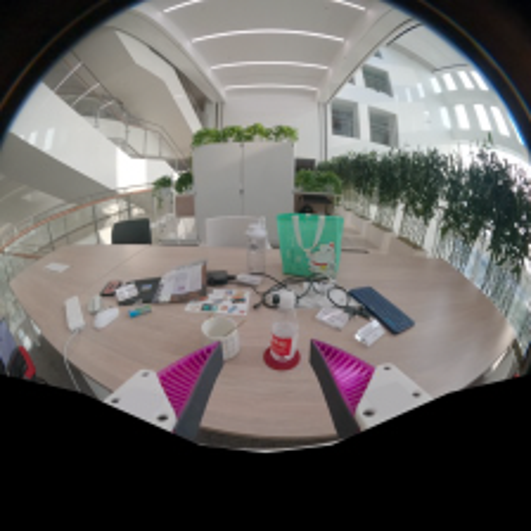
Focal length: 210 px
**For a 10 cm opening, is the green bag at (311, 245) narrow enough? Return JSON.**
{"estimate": false}

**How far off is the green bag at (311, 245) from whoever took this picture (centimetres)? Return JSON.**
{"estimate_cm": 80.2}

